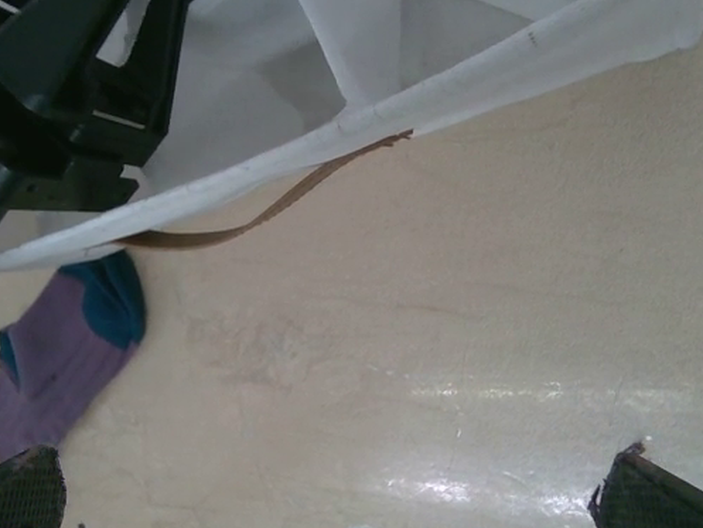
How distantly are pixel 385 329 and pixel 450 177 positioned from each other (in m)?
0.073

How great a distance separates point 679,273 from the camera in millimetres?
191

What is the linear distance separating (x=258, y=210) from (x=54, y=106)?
0.143 meters

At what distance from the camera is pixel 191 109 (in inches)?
11.94

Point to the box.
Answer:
(488,40)

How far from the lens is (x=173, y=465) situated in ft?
1.134

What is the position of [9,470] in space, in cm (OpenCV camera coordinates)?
(-5.0, 3.0, 7.7)

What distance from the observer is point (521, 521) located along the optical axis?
22.8cm

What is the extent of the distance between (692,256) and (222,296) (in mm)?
219

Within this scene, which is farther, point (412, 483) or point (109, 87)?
point (412, 483)

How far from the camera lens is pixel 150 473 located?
36.0 centimetres

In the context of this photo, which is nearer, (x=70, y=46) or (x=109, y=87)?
(x=70, y=46)

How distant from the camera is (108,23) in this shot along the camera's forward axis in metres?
0.147

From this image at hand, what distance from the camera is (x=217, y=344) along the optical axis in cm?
31.2

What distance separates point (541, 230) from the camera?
21.3cm

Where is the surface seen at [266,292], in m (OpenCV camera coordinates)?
(-0.044, 0.015, 0.289)

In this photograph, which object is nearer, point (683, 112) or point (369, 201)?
point (683, 112)

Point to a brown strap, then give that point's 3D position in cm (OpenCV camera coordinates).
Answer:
(263, 210), at (-4.5, -2.7, 28.4)

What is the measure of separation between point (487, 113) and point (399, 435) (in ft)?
0.473
